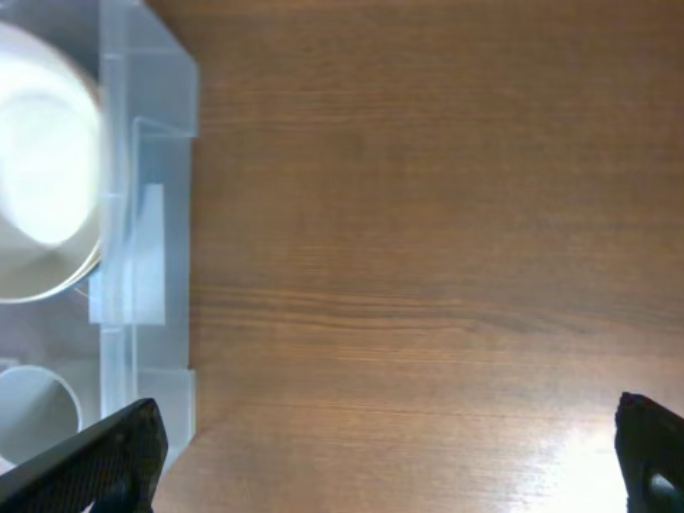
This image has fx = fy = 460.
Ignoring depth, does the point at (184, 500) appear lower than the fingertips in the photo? yes
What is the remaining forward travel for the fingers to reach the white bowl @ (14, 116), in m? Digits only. 0.319
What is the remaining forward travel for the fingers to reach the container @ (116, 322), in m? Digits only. 0.162
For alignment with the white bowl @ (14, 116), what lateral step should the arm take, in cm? left by 30.4
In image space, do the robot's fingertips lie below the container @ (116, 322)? yes
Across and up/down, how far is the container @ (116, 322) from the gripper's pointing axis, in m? left by 0.159; down by 0.081
